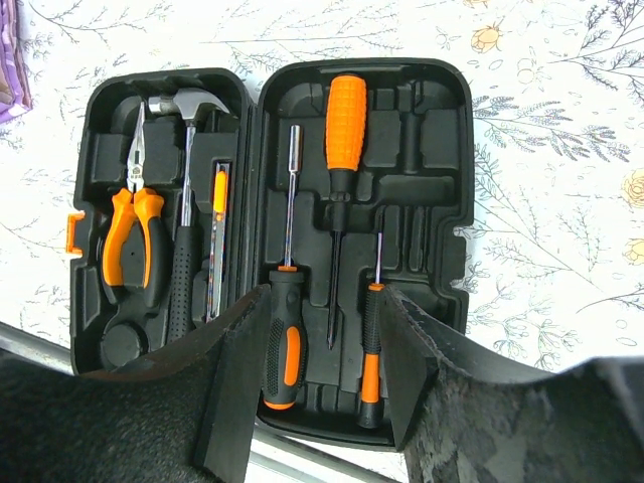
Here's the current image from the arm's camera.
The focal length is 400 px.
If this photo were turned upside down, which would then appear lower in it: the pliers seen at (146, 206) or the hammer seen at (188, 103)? the hammer
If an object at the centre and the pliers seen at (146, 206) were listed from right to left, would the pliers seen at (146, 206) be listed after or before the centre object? after
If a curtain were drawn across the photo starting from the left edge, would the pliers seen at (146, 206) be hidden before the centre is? yes
